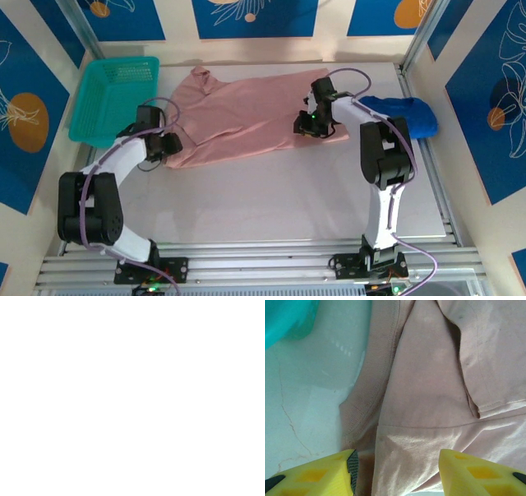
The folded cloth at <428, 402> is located 72 mm from the end effector's fingertips.
